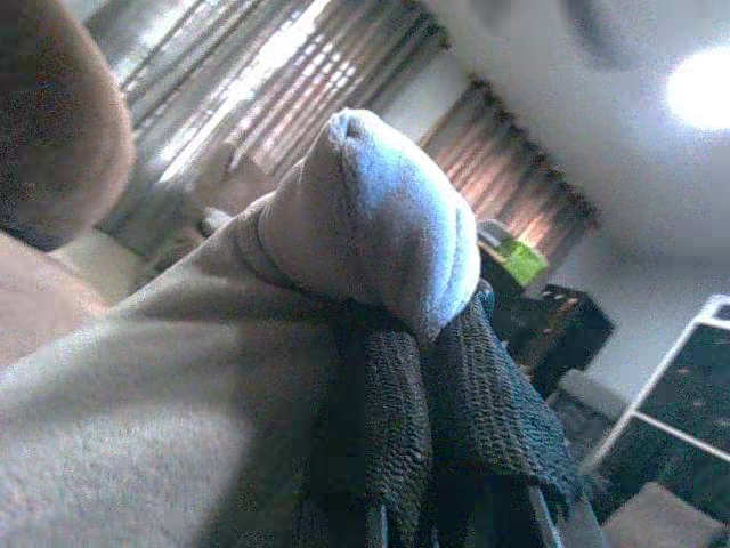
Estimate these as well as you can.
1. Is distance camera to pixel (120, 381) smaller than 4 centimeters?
no
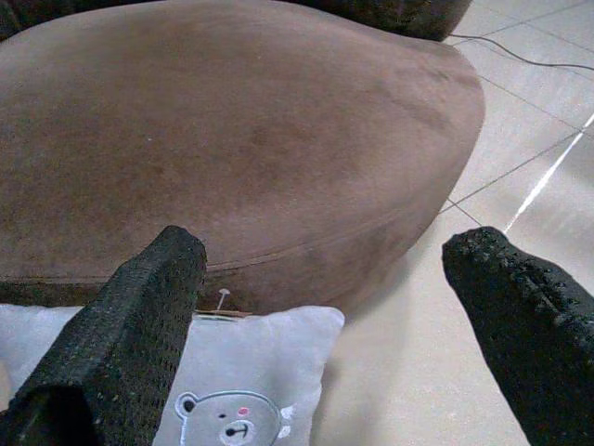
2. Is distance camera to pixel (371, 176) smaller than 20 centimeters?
no
